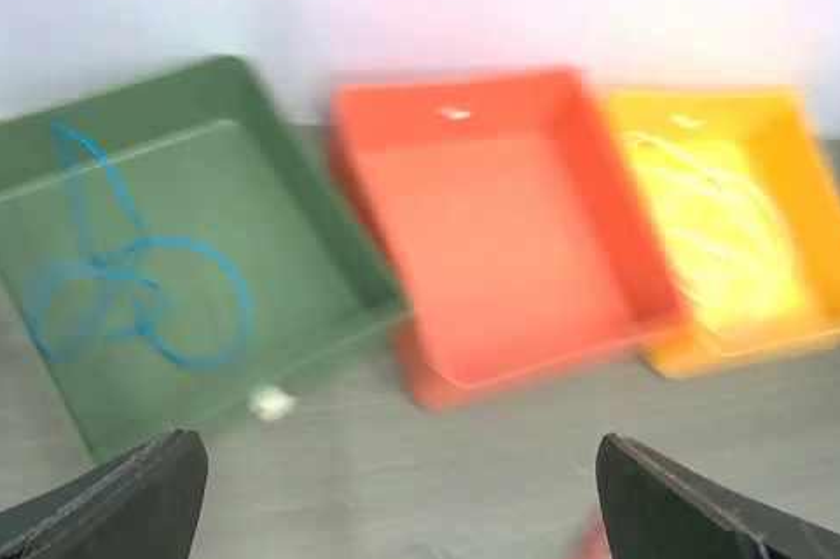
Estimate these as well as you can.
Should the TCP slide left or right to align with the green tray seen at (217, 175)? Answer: Left
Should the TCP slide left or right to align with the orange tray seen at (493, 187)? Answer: Right
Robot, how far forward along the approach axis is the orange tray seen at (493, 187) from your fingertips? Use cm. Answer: About 33.9 cm
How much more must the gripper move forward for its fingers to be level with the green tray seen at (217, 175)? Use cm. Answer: About 29.7 cm
